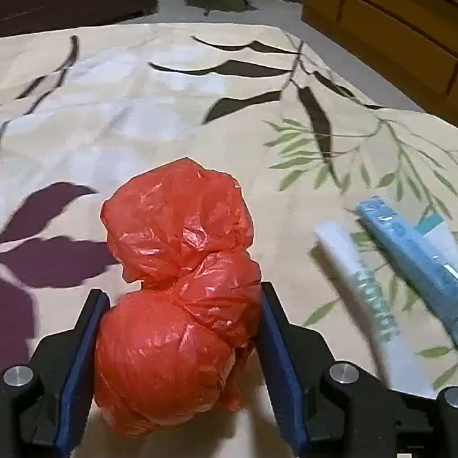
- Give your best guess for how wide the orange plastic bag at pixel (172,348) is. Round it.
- 4 cm.
